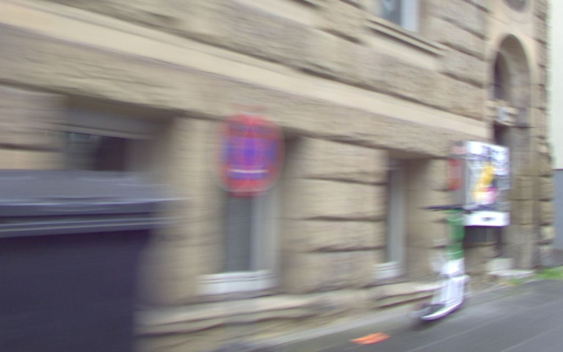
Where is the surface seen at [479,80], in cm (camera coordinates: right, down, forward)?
(272, -127, 840)

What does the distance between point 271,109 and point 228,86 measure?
0.59m

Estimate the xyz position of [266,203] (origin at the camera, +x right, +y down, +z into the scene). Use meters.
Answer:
(-0.16, 0.27, 5.96)

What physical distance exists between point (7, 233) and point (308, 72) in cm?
379

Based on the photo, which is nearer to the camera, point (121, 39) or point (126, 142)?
point (121, 39)

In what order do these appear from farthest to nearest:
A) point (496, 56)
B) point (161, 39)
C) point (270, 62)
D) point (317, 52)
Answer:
point (496, 56) → point (317, 52) → point (270, 62) → point (161, 39)

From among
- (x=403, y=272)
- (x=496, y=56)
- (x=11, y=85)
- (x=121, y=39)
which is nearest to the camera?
(x=11, y=85)

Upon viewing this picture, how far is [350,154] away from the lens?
604 cm

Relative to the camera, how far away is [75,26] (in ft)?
12.8

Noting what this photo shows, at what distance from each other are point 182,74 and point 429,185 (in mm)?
4049

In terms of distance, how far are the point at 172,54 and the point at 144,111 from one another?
0.51 m

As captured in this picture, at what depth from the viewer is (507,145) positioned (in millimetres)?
8010

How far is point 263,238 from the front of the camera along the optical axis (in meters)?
5.92

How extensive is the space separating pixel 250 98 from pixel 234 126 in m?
0.92

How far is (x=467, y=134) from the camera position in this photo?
789 centimetres

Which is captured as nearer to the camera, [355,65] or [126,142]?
[126,142]

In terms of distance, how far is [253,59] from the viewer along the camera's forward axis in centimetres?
516

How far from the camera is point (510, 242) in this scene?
9734 millimetres

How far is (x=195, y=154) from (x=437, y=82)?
400 cm

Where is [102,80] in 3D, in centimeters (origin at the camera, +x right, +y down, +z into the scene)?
(-127, -65, 399)

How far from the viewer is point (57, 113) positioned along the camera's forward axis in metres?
4.31

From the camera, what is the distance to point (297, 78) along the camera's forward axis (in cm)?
556

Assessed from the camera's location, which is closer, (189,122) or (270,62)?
(189,122)
